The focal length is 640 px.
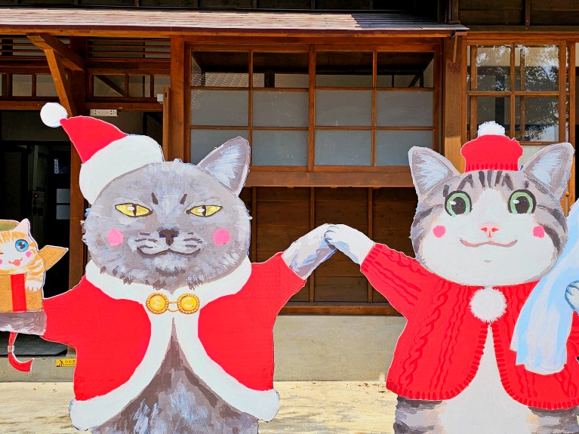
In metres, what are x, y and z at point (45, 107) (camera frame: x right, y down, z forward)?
(-1.24, -0.56, 3.34)

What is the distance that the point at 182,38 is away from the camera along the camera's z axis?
6504 millimetres

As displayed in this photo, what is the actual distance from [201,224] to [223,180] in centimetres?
26

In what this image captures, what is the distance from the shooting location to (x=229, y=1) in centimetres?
706

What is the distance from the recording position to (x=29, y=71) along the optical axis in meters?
7.64

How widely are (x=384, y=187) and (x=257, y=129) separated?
1594 millimetres

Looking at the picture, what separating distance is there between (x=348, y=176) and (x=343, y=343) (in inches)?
74.2

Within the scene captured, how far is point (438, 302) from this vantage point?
10.3 ft

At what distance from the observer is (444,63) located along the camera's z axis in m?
6.29

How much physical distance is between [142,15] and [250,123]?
4.82 ft

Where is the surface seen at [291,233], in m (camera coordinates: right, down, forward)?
(0.02, 0.19, 7.36)

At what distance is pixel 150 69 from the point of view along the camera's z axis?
7.65 meters

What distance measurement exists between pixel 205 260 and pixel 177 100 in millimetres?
3669

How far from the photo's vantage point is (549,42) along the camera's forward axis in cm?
621

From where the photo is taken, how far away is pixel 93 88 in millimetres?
7942

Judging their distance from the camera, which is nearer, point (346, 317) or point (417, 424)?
point (417, 424)

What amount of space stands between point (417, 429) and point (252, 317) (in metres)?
0.98

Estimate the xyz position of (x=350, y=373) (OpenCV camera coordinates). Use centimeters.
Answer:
(68, 172, 696)

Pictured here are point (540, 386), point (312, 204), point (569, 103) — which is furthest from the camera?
point (312, 204)

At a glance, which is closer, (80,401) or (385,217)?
(80,401)

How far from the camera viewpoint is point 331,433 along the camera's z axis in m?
5.34

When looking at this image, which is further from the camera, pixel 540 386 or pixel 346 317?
pixel 346 317

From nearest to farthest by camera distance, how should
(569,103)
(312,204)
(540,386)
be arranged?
(540,386) < (569,103) < (312,204)
